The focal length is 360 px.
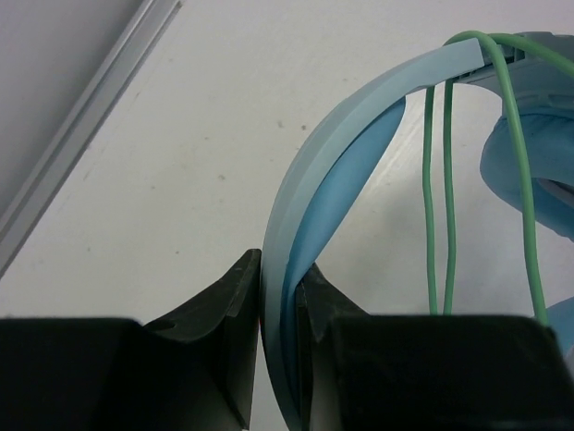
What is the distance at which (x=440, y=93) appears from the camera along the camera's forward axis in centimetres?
38.8

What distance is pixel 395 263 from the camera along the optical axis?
38.1 cm

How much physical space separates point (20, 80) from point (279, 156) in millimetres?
297

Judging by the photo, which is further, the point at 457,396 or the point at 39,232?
the point at 39,232

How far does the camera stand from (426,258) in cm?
37.7

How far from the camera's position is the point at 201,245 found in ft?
1.336

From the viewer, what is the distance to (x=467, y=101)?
0.382 metres

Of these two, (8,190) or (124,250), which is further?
(8,190)

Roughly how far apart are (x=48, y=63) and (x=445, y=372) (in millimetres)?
514

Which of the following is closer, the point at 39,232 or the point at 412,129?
the point at 412,129

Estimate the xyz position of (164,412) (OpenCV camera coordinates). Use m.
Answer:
(-0.016, 0.026, 0.046)

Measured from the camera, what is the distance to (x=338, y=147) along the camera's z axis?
10.8 cm

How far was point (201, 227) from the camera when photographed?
0.409 m

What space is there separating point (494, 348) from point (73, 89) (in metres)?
0.540

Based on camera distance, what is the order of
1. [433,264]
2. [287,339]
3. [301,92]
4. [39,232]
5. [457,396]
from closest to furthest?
1. [457,396]
2. [287,339]
3. [433,264]
4. [301,92]
5. [39,232]

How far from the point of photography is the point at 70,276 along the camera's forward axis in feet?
1.390

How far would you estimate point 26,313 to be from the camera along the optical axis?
1.402 ft

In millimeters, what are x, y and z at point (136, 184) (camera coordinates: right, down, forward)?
(-175, -36, 422)

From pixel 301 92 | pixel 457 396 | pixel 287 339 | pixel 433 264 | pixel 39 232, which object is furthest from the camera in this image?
pixel 39 232

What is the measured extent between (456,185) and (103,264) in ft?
1.325

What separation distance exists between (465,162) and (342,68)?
0.167m

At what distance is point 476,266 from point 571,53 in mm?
292

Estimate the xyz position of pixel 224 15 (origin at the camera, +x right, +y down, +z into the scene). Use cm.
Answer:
(-7.3, -23.4, 42.2)
